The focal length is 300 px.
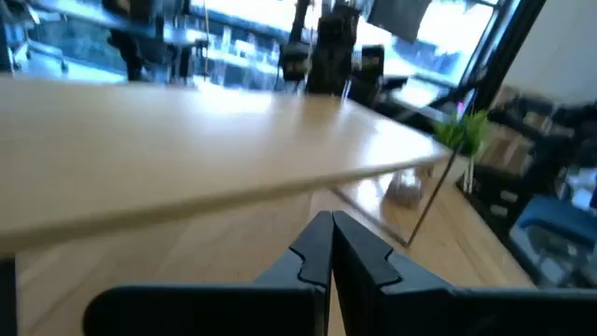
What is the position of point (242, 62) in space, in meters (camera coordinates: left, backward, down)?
(0.573, -2.959, -1.070)

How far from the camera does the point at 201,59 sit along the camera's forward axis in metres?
2.499

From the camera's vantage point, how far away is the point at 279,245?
36.2 cm

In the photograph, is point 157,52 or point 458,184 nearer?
point 458,184

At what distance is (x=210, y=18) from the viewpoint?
2.829 m

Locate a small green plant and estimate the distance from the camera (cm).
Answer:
(462,132), 65.9 cm

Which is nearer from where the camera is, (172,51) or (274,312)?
(274,312)

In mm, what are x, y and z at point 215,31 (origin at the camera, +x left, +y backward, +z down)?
(823, -2863, -1332)

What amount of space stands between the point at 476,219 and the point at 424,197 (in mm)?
100

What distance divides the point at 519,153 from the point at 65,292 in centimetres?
102.5

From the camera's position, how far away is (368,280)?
0.204ft

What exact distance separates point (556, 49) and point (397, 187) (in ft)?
10.660

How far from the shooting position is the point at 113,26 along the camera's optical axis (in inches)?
81.32

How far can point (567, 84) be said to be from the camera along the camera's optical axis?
2.740 meters

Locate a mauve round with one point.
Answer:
(403, 188)

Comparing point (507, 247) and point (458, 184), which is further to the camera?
point (458, 184)

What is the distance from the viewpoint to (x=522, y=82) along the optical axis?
2.907m

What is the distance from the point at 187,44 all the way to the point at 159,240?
2.283m

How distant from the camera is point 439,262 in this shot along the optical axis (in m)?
0.416
